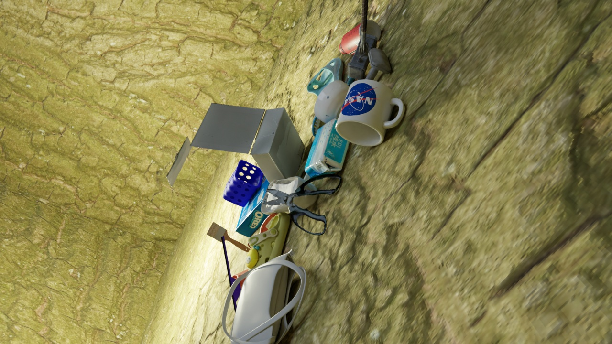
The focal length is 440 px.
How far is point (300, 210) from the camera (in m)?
0.930
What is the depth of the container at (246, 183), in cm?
135.7
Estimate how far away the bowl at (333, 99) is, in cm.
102.4
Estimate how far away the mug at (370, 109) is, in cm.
81.0
